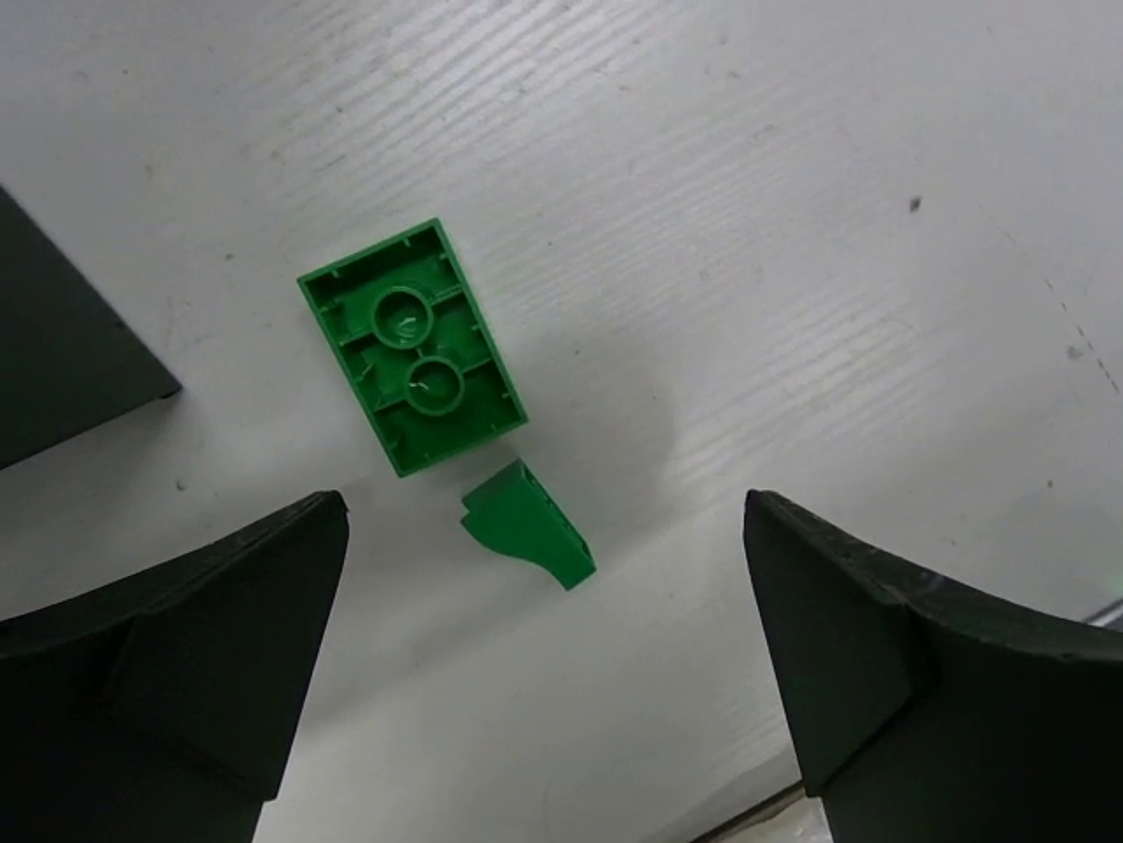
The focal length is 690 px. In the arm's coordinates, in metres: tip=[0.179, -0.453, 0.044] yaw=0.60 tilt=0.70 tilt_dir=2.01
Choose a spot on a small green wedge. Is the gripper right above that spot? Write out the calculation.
Small green wedge: pixel (527, 531)
Where the gripper would land: (533, 486)
Offset right in the image ≈ -0.002 m
Offset up in the image ≈ -0.011 m
Image right, in the arm's axes = (cos(yaw), sin(yaw)) = (cos(0.60), sin(0.60)) = (0.825, 0.565)
Image up, in the arm's axes = (-sin(yaw), cos(yaw)) = (-0.565, 0.825)
Move = offset right × image right + offset up × image up = -0.002 × (0.825, 0.565) + (-0.011) × (-0.565, 0.825) = (0.005, -0.010) m
Target = tip + move = (0.179, -0.453) + (0.005, -0.010) = (0.184, -0.463) m
Length of the move = √(0.005² + (-0.010)²) = 0.011 m
Lined up (within 0.02 m)? 0.011 < 0.02, so yes
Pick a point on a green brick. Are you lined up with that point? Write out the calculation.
Green brick: pixel (413, 346)
Where the gripper would land: (533, 486)
Offset right in the image ≈ -0.026 m
Offset up in the image ≈ 0.035 m
Image right, in the arm's axes = (cos(yaw), sin(yaw)) = (cos(0.60), sin(0.60)) = (0.825, 0.565)
Image up, in the arm's axes = (-sin(yaw), cos(yaw)) = (-0.565, 0.825)
Move = offset right × image right + offset up × image up = -0.026 × (0.825, 0.565) + 0.035 × (-0.565, 0.825) = (-0.041, 0.014) m
Target = tip + move = (0.179, -0.453) + (-0.041, 0.014) = (0.138, -0.439) m
Length of the move = √((-0.041)² + 0.014²) = 0.043 m
Lined up (within 0.02 m)? 0.043 ≥ 0.02, so no
